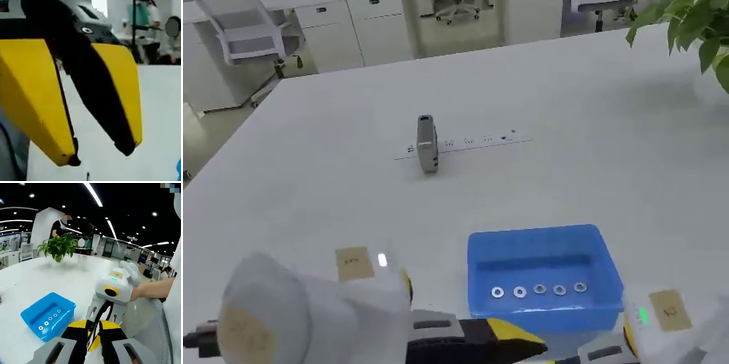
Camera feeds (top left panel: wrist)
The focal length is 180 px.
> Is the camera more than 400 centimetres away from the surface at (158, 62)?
No
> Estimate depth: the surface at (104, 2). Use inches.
159.7 inches
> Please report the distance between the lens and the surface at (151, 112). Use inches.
14.0 inches
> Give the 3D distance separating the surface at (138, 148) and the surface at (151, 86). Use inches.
11.4 inches
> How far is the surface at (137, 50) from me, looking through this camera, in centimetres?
225.9 centimetres
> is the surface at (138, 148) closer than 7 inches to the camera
No
